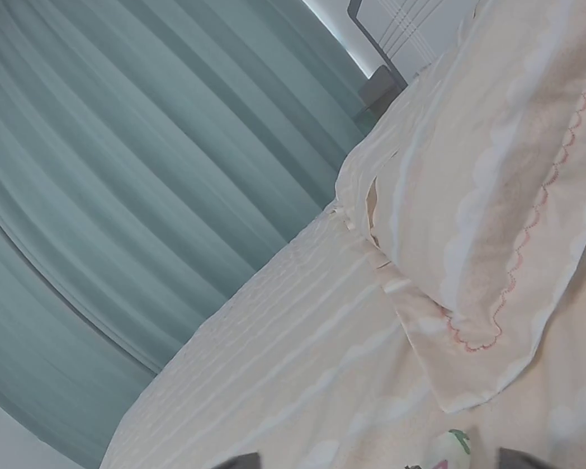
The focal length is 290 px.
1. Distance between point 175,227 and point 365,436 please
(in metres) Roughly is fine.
About 1.35 metres.
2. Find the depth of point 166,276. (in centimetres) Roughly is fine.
Close to 140 centimetres.
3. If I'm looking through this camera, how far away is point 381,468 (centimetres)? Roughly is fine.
That's 12 centimetres.
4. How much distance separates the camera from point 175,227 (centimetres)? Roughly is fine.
The depth is 135 centimetres.
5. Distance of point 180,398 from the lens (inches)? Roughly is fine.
23 inches, roughly.
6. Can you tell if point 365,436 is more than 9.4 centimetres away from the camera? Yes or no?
Yes.
